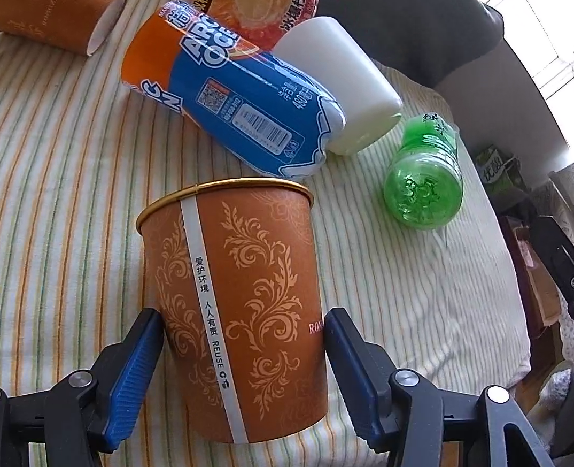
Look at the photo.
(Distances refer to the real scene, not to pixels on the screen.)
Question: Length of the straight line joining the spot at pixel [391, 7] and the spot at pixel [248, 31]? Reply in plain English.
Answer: Best guess: 27.6cm.

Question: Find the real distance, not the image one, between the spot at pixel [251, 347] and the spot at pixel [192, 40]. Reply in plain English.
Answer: Somewhere around 14.8cm.

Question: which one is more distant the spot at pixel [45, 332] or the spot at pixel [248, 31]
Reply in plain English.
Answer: It would be the spot at pixel [248, 31].

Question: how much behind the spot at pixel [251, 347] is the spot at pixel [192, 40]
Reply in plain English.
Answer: 5.1cm, approximately.

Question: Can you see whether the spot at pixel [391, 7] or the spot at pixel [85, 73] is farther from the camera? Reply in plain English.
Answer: The spot at pixel [391, 7] is further away.

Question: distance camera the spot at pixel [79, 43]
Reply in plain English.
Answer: Depth: 14.7cm.

